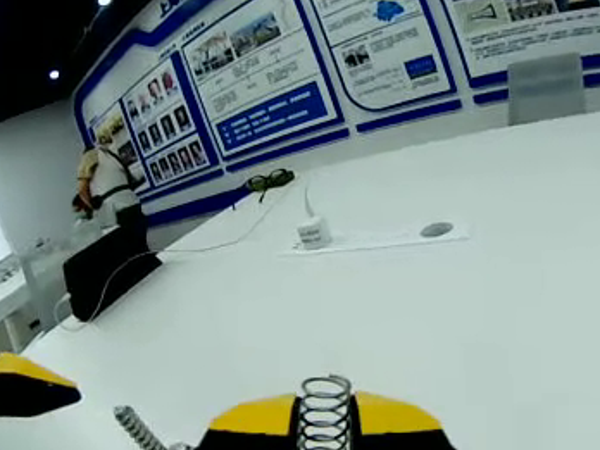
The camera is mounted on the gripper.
- Identify the one closer to the camera: the surface at (156,233) or the surface at (26,295).
= surface at (26,295)
- Which object, the surface at (447,76) or the surface at (557,114), has more distance to the camera?
= surface at (447,76)
- How much farther from the camera is the surface at (378,221) than the surface at (488,247) in meters? Digits only.
= 0.19
- Taking depth into account, what's the distance between the surface at (447,76) and the surface at (378,221) in meters? Digits only.
= 1.71
- 1 m — is the surface at (218,137) closer than that to the camera?
= No
- How far apart are the surface at (156,233) and the surface at (488,247) in real space, point to point in meters? Digits only.
= 4.34
- In three-dimensional space, how far apart are the surface at (557,114) and the surface at (26,295) in meters? Digits only.
= 2.73
